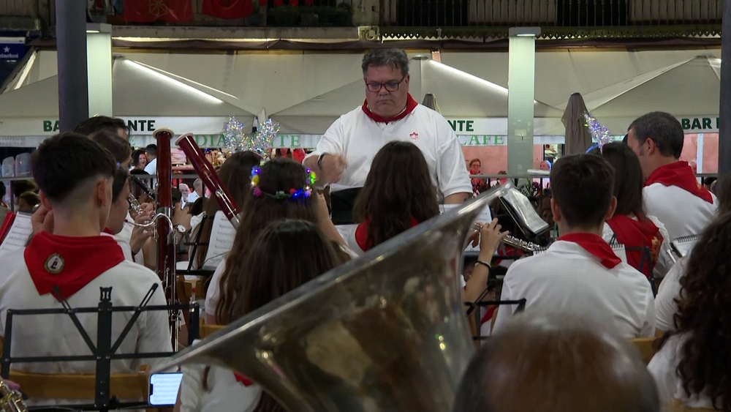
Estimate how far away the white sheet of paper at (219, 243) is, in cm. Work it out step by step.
Edges: (221, 211), (208, 269)
Real size ≈ 31.8 cm
Size in pixels = √((221 - 208)² + (269 - 211)²) = 59 px
Focal length ≈ 950 px
Depth = focal length · real size / size in pixels = 950 · 31.8 / 59 = 512.0 cm
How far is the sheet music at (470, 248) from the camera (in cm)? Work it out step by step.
Edges: (439, 211), (490, 211)
Real size ≈ 27.7 cm
Size in pixels = 490 - 439 = 51 px
Depth = focal length · real size / size in pixels = 950 · 27.7 / 51 = 516.0 cm
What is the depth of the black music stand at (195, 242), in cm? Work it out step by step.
Edges: (202, 219), (178, 270)
Real size ≈ 30.6 cm
Size in pixels = √((202 - 178)² + (270 - 219)²) = 56 px
Depth = focal length · real size / size in pixels = 950 · 30.6 / 56 = 519.1 cm
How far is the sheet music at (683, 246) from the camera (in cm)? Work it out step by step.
Edges: (671, 242), (696, 242)
Real size ≈ 10.6 cm
Size in pixels = 696 - 671 = 25 px
Depth = focal length · real size / size in pixels = 950 · 10.6 / 25 = 402.8 cm
